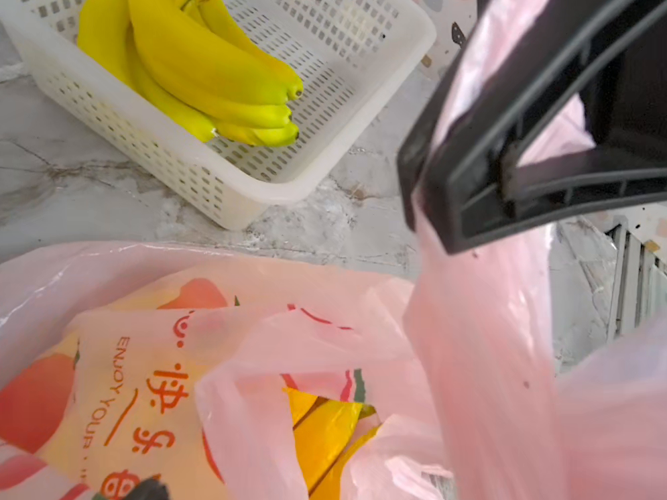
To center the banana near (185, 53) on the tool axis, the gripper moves 14.1 centimetres left and 5.5 centimetres up.
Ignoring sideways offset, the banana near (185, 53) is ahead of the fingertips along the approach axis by 28.3 centimetres.
